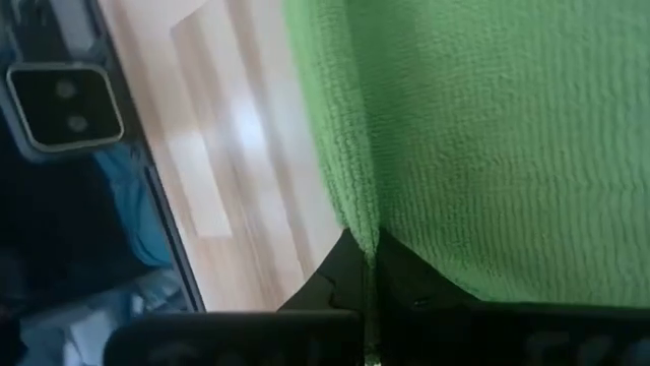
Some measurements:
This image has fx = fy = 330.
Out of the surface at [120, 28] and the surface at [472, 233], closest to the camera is the surface at [472, 233].
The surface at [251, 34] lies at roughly one hundred thirty-one millimetres from the camera.
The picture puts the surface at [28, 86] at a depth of one hundred seventy-four millimetres.
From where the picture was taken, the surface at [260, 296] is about one hundred seventy-eight millimetres away.
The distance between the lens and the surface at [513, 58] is eighty-six millimetres.
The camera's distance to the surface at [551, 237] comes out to eighty-nine millimetres.
